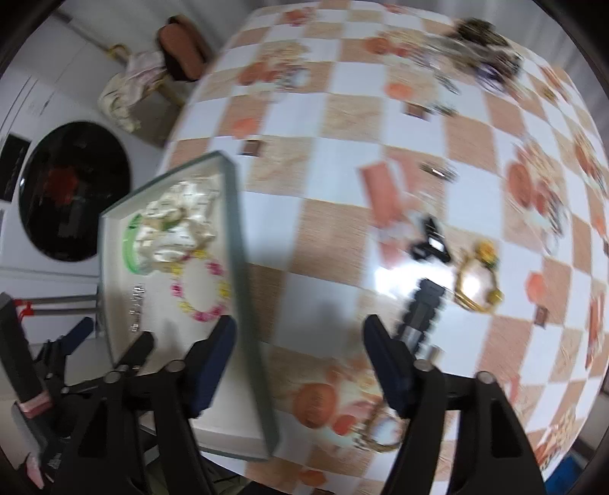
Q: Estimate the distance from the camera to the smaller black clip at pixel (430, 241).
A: 0.17 m
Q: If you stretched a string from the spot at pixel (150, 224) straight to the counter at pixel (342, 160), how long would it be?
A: 0.19 m
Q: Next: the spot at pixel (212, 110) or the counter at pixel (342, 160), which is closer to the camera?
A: The counter at pixel (342, 160)
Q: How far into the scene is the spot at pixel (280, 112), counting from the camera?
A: 0.22 m
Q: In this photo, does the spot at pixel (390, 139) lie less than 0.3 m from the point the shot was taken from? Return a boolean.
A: True
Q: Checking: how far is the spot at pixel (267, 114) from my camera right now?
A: 0.22 m
